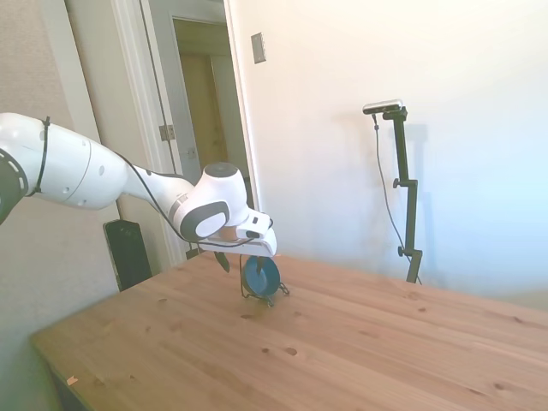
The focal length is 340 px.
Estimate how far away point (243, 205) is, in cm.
74.4
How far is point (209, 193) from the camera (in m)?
0.679
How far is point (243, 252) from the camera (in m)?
0.844
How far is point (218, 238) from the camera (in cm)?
83.2
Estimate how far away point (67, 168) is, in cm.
45.9
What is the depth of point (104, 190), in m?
0.509
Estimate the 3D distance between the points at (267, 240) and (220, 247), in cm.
13.7
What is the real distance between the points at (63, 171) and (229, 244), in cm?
44.1
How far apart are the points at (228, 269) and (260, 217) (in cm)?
21.1
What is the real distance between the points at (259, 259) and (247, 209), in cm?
15.7
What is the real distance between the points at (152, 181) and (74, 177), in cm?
23.2
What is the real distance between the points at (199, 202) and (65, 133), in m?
0.264
